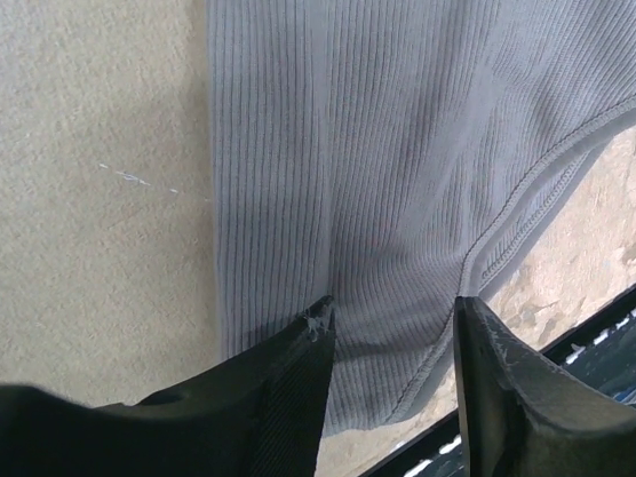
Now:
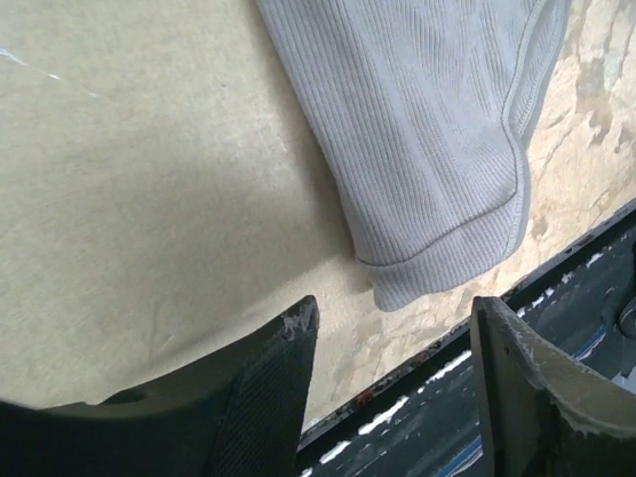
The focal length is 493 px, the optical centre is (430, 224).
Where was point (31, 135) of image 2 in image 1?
[156, 243]
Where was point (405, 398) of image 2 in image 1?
hidden
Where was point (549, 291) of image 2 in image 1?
[635, 311]
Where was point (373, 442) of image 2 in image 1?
[452, 459]
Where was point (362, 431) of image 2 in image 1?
[442, 451]
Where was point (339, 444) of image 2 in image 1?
[421, 462]
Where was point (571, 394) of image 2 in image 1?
on the gripper
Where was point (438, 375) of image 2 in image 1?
hidden
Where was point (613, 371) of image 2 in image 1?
out of view
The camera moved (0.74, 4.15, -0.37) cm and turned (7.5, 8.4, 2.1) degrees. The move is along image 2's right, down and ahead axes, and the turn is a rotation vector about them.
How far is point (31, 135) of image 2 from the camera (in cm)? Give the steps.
In image 1: (156, 243)
Lens distortion: small
Corrected for the turn = (156, 243) rotated by (-7.5, -8.4, -2.1) degrees = (49, 327)
Shift in y = 327 - 135 = 192 px
Pixels from centre = 327 - 224 = 103 px
Depth = (focal length * move down - pixels from centre * move ahead) / shift = (493 * 4.15 - 103 * (-0.37)) / 192 = (2045.95 - (-38.11)) / 192 = 2084.06 / 192 = 10.9 cm
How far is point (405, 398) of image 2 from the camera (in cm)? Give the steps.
In image 1: hidden, so can't triangulate
Depth: about 21.6 cm
